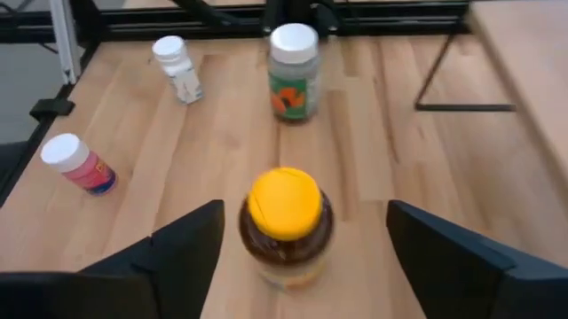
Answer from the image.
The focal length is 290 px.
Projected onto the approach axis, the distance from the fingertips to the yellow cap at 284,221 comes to sixty-nine millimetres.
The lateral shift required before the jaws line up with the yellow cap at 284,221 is nine millimetres left.
